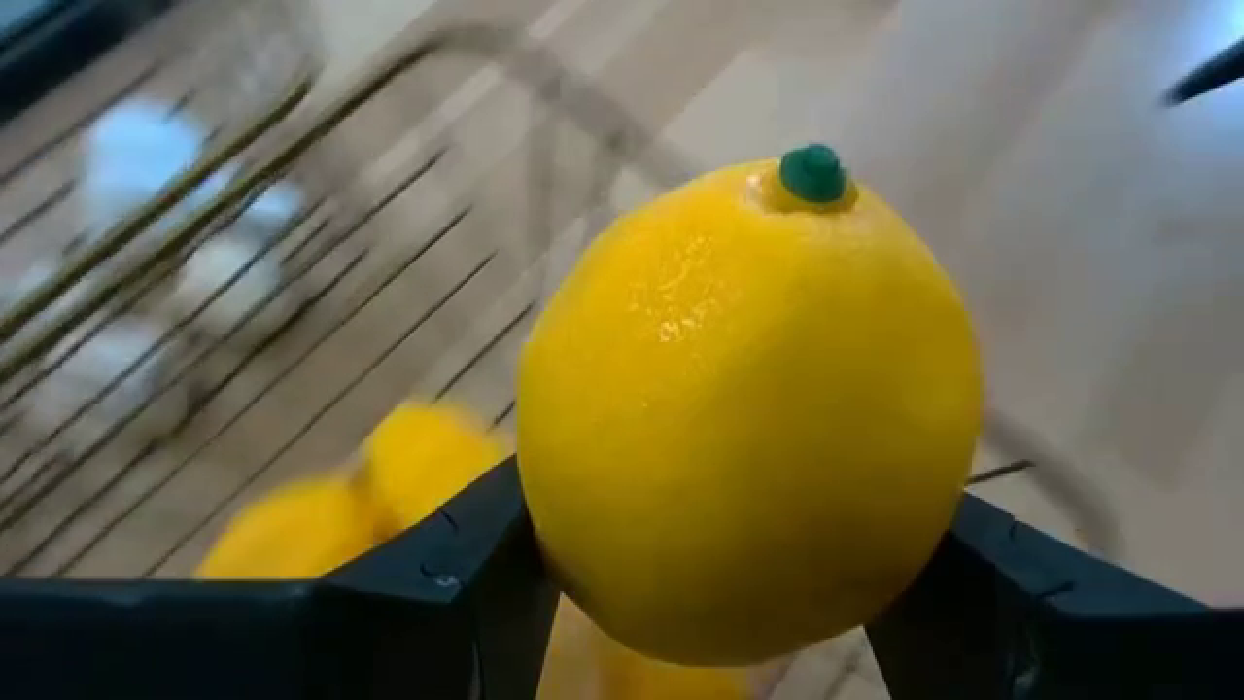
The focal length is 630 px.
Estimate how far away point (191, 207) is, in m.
0.296
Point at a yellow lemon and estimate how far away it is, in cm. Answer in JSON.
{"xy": [749, 397], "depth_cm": 6.0}
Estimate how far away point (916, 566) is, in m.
0.067
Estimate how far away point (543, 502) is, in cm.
7.3
